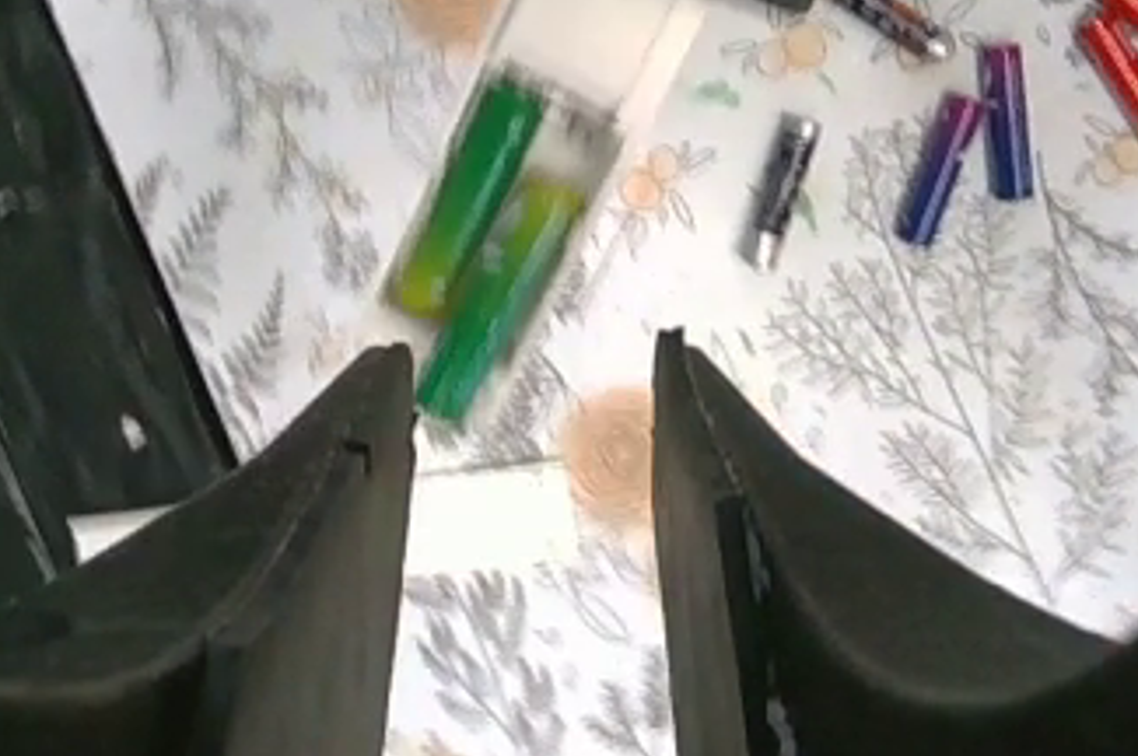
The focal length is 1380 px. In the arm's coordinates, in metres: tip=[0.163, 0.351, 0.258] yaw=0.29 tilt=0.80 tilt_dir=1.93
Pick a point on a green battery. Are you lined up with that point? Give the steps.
Green battery: at (516, 264)
Going straight down, the gripper lands at: (570, 280)
Gap right in the image ≈ -0.008 m
Gap up in the image ≈ 0.004 m
Image right, in the arm's axes = (cos(yaw), sin(yaw)) = (cos(0.29), sin(0.29)) = (0.958, 0.286)
Image up, in the arm's axes = (-sin(yaw), cos(yaw)) = (-0.286, 0.958)
Move = gap right · image right + gap up · image up = -0.008 · (0.958, 0.286) + 0.004 · (-0.286, 0.958) = (-0.009, 0.002) m
Target = tip + move = (0.163, 0.351) + (-0.009, 0.002) = (0.154, 0.353) m
Distance to move = √((-0.009)² + 0.002²) = 0.009 m
Lined up (within 0.02 m)? 0.009 < 0.02, so yes
